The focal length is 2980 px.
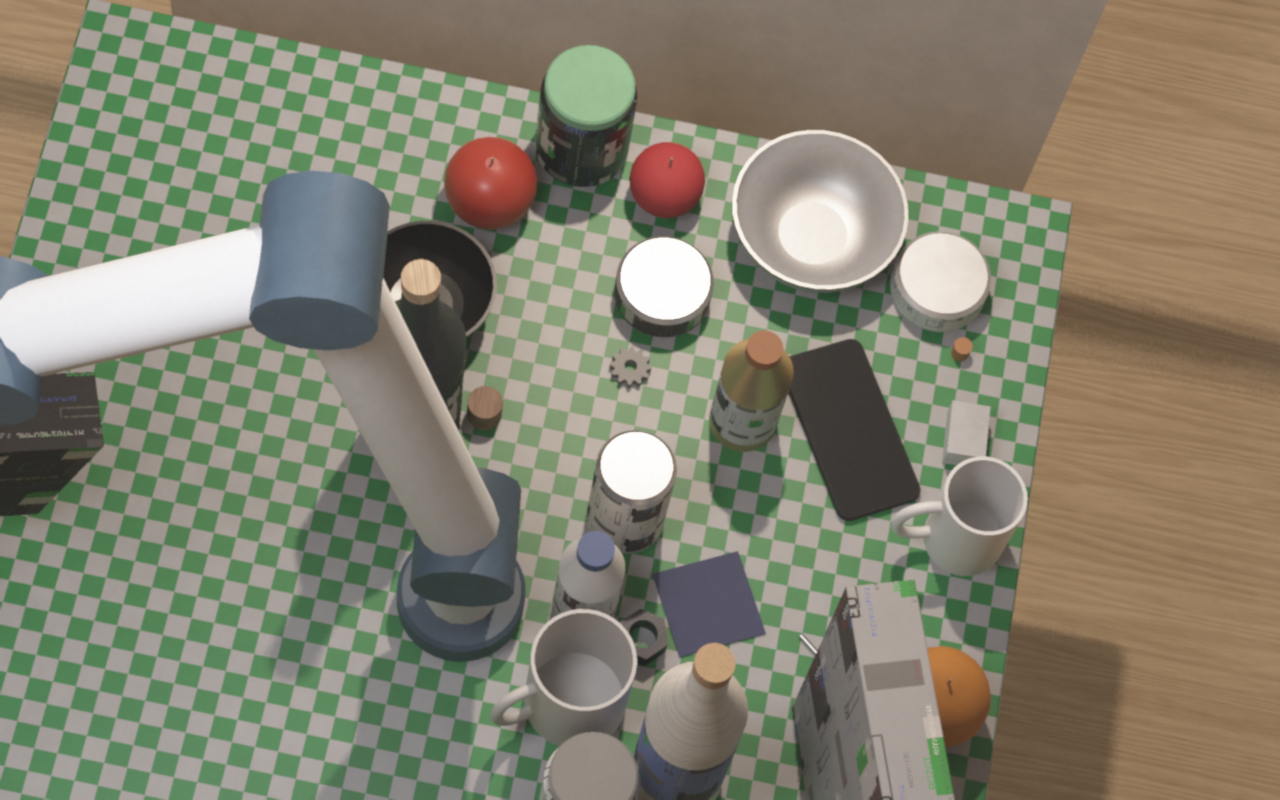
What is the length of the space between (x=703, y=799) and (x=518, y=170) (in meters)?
0.572

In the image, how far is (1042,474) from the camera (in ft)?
10.908

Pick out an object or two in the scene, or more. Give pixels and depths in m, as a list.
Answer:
- gear [627,374]: 2.571 m
- nut [652,625]: 2.477 m

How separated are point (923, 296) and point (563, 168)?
0.335 metres

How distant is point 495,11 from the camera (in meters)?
3.041

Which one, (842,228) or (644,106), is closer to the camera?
(842,228)

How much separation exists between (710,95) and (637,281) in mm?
585

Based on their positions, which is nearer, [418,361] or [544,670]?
[418,361]

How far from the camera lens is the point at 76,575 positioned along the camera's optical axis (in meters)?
2.467

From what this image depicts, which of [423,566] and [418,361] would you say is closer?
[418,361]

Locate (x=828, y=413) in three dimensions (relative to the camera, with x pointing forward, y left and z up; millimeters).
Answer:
(2573, -163, -12)

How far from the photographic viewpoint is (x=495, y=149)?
8.440 ft

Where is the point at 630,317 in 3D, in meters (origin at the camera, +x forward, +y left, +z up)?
(2.581, 0.008, 0.071)

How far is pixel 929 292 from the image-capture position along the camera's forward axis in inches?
102.22

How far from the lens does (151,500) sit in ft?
8.197

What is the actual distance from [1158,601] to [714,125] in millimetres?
719

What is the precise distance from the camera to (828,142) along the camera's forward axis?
263.9 cm

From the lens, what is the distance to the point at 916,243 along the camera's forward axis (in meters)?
2.614
